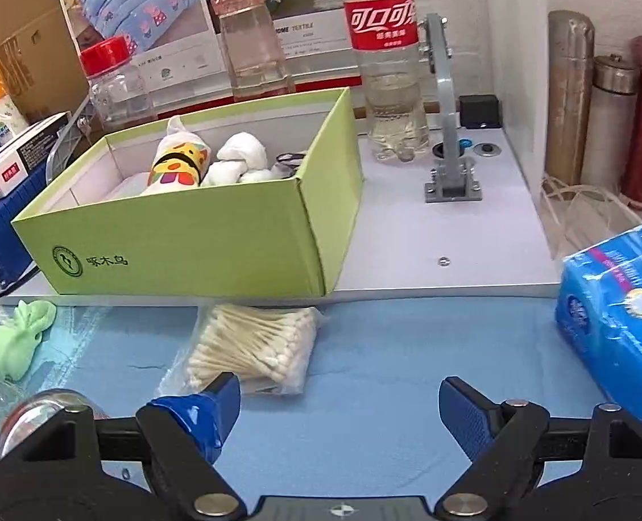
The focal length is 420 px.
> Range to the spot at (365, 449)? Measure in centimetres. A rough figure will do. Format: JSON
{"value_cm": 20}
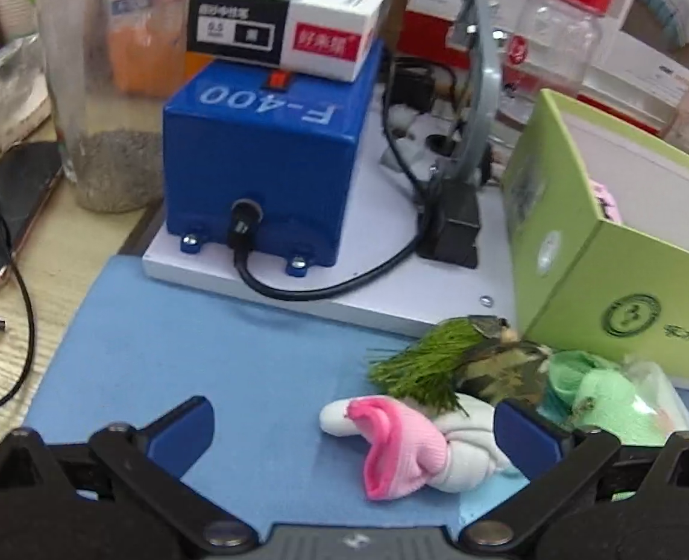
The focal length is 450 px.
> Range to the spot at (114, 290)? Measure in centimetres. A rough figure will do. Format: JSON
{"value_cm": 22}
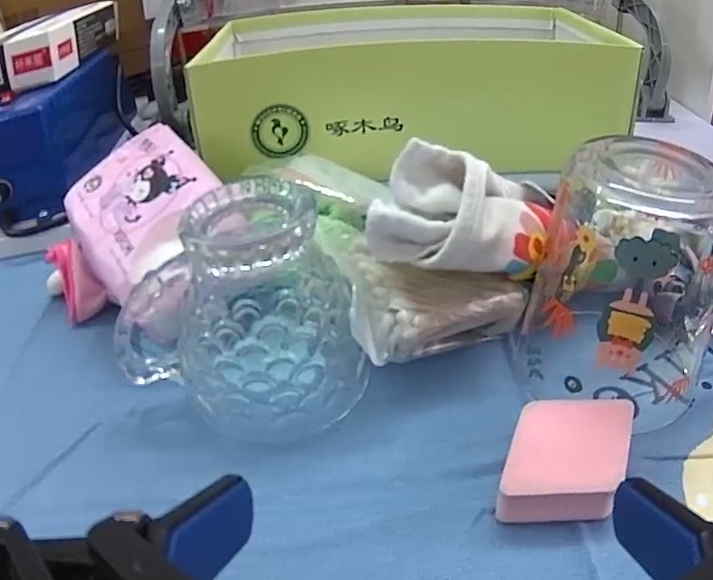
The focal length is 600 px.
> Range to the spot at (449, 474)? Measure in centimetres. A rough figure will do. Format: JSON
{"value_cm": 21}
